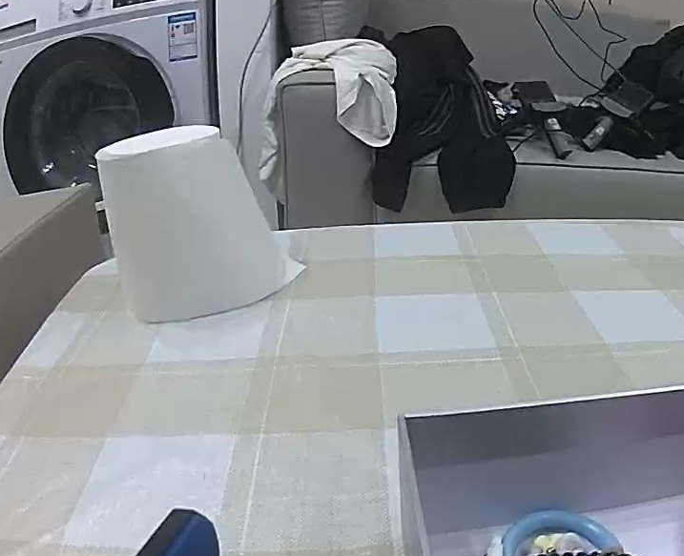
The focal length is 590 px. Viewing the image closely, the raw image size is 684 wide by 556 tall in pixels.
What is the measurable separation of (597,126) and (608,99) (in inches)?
3.11

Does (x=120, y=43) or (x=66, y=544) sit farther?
(x=120, y=43)

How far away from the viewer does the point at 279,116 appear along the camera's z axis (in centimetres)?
112.2

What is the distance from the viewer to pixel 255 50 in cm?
126.0

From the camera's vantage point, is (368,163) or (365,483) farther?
(368,163)

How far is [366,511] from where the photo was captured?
0.231 m

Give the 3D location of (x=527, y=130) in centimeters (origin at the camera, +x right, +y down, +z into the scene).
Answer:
(41.6, -35.4, 129.6)

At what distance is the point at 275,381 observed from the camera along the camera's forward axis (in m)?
0.325

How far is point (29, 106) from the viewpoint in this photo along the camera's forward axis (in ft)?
4.012

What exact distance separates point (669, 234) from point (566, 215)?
65.0cm

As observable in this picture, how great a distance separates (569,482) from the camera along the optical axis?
0.673 ft

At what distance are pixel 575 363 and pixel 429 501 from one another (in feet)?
0.527

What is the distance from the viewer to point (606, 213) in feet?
3.740

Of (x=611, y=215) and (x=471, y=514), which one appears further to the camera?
(x=611, y=215)

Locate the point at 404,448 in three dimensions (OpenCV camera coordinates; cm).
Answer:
(1.8, 5.3, 17.6)

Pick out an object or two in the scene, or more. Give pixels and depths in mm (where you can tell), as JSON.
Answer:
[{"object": "checked table", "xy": [368, 356], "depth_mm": 344}, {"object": "blue ring", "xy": [542, 525]}]

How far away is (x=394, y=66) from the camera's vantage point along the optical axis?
1158mm

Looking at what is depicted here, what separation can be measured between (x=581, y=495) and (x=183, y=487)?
0.175m
